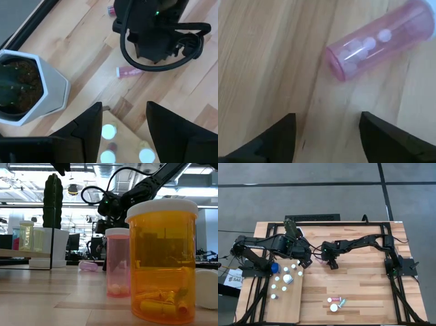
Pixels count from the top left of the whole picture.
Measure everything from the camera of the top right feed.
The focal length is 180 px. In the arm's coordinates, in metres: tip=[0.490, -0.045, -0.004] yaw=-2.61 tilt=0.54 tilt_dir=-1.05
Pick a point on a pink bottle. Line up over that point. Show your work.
Pink bottle: pixel (383, 38)
Where the gripper would land: (328, 120)
Gap right in the picture ≈ 0.034 m
Gap up in the picture ≈ 0.050 m
Picture right, in the arm's axes = (cos(yaw), sin(yaw)) = (cos(-2.61), sin(-2.61)) = (-0.862, -0.507)
Picture up, in the arm's axes = (-sin(yaw), cos(yaw)) = (0.507, -0.862)
Move = gap right × picture right + gap up × picture up = 0.034 × (-0.862, -0.507) + 0.050 × (0.507, -0.862) = (-0.004, -0.060) m
New position = tip + move = (0.490, -0.045) + (-0.004, -0.060) = (0.486, -0.105) m
Distance to move = √((-0.004)² + (-0.060)²) = 0.060 m
Lined up before the move (within 0.02 m)? 0.060 ≥ 0.02, so no
